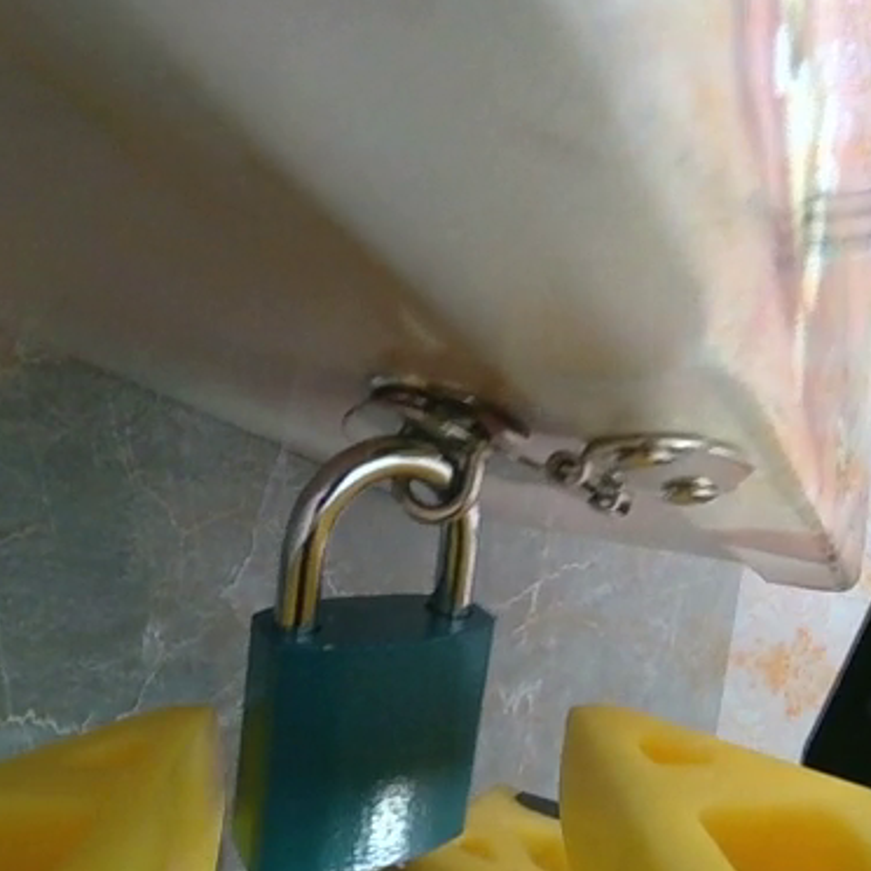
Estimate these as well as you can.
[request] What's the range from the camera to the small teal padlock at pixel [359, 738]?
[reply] 3.4 inches
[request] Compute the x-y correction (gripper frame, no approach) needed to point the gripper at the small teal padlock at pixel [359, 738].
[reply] 0.1 inches to the left, 0.3 inches up
